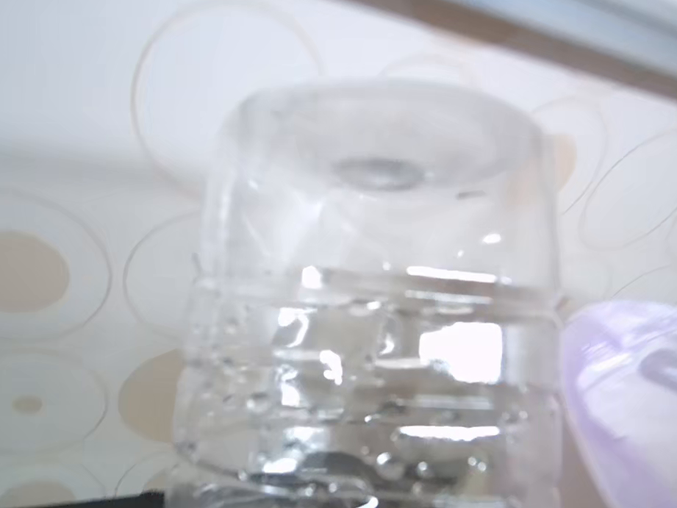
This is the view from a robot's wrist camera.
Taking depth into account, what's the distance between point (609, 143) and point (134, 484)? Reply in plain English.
From point (609, 143) to point (134, 484) it is 473 mm.
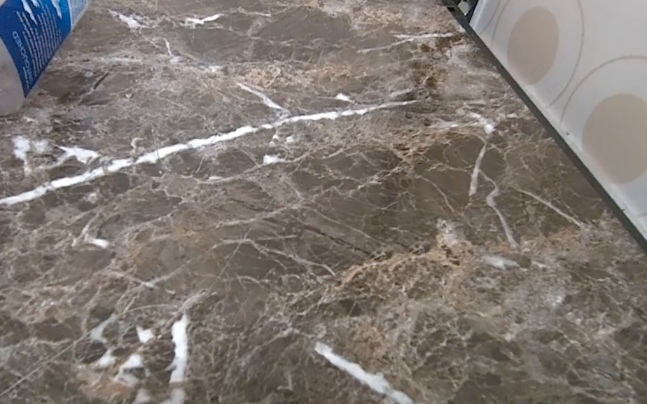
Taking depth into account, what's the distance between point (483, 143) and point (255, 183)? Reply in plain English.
From point (483, 143) to point (255, 183) it is 139 mm.
